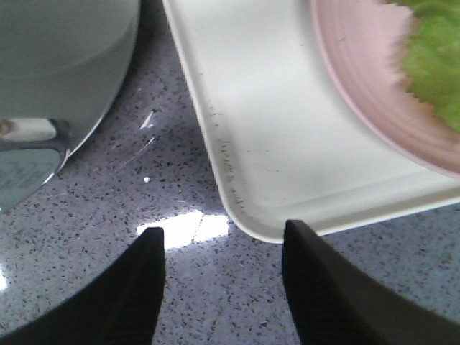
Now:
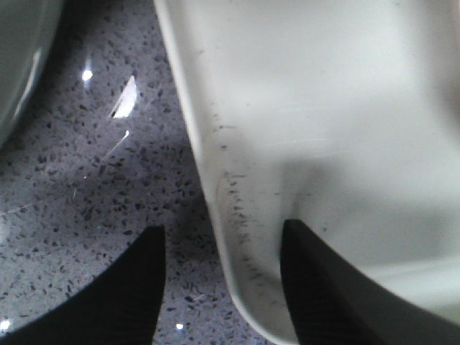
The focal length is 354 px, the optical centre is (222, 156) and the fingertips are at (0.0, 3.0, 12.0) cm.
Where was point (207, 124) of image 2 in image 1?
[207, 111]
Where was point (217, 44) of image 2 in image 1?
[210, 69]
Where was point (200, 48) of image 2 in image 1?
[201, 71]
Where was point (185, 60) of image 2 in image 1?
[193, 77]
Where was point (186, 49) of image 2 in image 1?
[193, 71]
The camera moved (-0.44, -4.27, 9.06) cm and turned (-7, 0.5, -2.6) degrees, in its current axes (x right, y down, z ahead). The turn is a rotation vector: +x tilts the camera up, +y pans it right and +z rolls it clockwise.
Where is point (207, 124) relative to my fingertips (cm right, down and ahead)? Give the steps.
Same point in image 1: (207, 111)
Lens distortion: small
Without the rotation = (207, 111) rotated by (7, -0.5, 2.6) degrees = (207, 65)
Disparity in y = 65 - 124 = -59 px
Pixels from centre = 65 - 156 = -91 px
Depth = (focal length · move down - pixels from centre · move ahead) / disparity = (354 · (-4.27) - (-91) · 9.06) / (-59) = (-1511.58 - (-824.46)) / (-59) = -687.12 / (-59) = 11.6 cm
Right of the camera = (x - centre x) · depth / focal length = (207 - 222) · 11.6 / 354 = -0.5 cm
Down from the camera = (y - centre y) · depth / focal length = (124 - 156) · 11.6 / 354 = -1.0 cm
Offset = (right, down, depth) - fingertips = (-0.5, -1.0, 11.6) - (0.0, 3.0, 12.0) = (-0.5, -4.0, -0.4) cm
Would the fingertips close on that exact spot? no
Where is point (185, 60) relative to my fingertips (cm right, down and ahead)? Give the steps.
Same point in image 1: (193, 77)
Lens distortion: small
Without the rotation = (193, 77) rotated by (7, -0.5, 2.6) degrees = (194, 29)
Disparity in y = 29 - 60 = -31 px
Pixels from centre = 29 - 156 = -127 px
Depth = (focal length · move down - pixels from centre · move ahead) / disparity = (354 · (-4.27) - (-127) · 9.06) / (-31) = (-1511.58 - (-1150.62)) / (-31) = -360.96 / (-31) = 11.6 cm
Right of the camera = (x - centre x) · depth / focal length = (185 - 222) · 11.6 / 354 = -1.2 cm
Down from the camera = (y - centre y) · depth / focal length = (60 - 156) · 11.6 / 354 = -3.1 cm
Offset = (right, down, depth) - fingertips = (-1.2, -3.1, 11.6) - (0.0, 3.0, 12.0) = (-1.2, -6.1, -0.4) cm
Would the fingertips close on that exact spot? no
